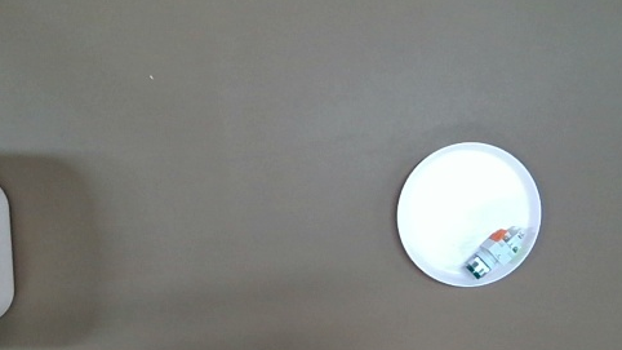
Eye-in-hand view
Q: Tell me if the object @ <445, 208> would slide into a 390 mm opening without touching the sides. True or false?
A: True
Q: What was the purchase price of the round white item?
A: The price of the round white item cannot be determined from the photo.
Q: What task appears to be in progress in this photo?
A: A small component appears to be being placed into or picked up from a round white dish.
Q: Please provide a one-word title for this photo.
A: Workspace
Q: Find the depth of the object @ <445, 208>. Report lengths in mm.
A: 651 mm
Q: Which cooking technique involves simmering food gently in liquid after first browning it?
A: Braising
